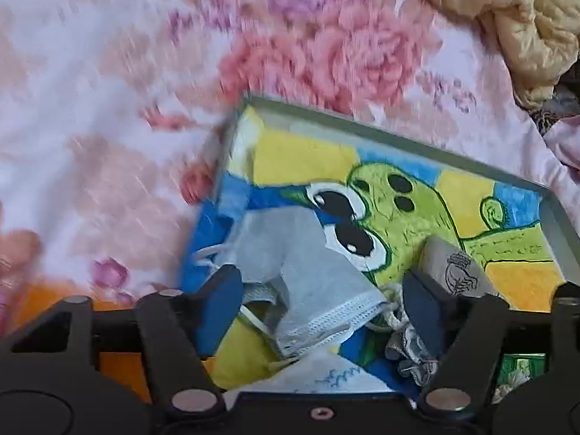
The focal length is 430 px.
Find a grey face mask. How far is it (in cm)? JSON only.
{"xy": [303, 266], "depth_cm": 23.9}
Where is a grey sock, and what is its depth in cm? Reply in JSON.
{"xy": [456, 270], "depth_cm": 30.9}
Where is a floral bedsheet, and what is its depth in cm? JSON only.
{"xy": [58, 50], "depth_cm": 27.4}
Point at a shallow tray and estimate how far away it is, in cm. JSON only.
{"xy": [569, 230], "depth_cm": 40.7}
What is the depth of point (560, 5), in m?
0.557
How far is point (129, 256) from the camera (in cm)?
23.7
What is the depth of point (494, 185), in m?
0.440
